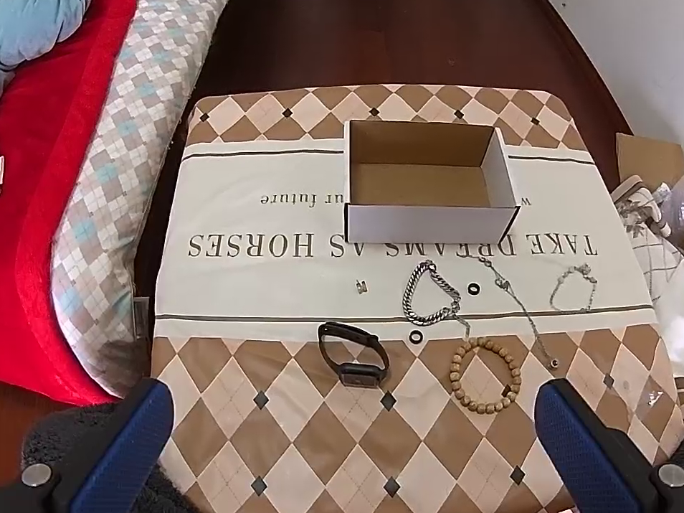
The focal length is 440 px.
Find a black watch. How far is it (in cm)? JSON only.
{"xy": [354, 375], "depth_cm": 39.0}
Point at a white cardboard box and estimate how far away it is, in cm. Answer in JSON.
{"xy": [418, 181], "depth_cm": 53.3}
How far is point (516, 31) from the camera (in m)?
1.527
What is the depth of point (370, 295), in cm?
45.8
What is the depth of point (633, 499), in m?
0.061
